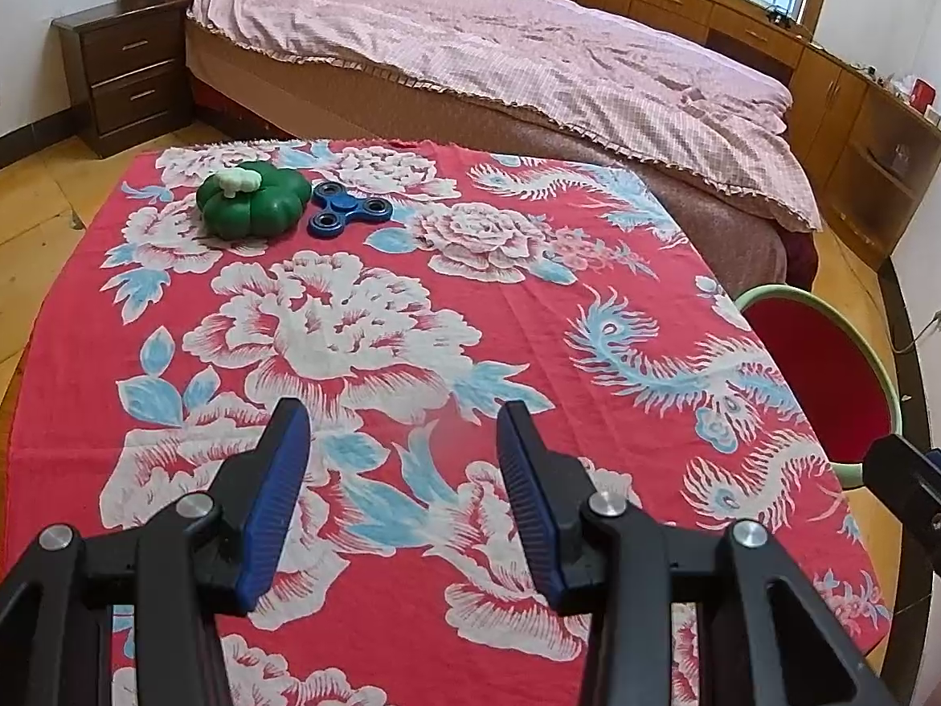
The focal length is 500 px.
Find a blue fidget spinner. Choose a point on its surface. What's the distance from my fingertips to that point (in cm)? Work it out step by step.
Where the fingertips would meet: at (408, 413), depth ≈ 13.1 cm
Blue fidget spinner: at (348, 215), depth ≈ 39.6 cm
Forward = object depth - fingertip depth = 39.6 - 13.1 = 26.5 cm
Right of the fingertips ≈ -4.9 cm
Down from the fingertips ≈ -9.0 cm
Straight-line distance = √(forward² + right² + down²) = √(26.5² + (-4.9)² + (-9.0)²) = 28.4 cm
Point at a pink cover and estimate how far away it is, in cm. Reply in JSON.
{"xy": [495, 51], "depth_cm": 103.1}
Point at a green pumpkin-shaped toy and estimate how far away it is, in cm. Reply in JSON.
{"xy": [252, 202], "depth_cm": 36.3}
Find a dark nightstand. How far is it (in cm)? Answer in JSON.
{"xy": [124, 74], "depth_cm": 138.8}
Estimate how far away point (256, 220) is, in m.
0.360
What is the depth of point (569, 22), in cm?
163.5
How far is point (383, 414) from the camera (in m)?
0.268
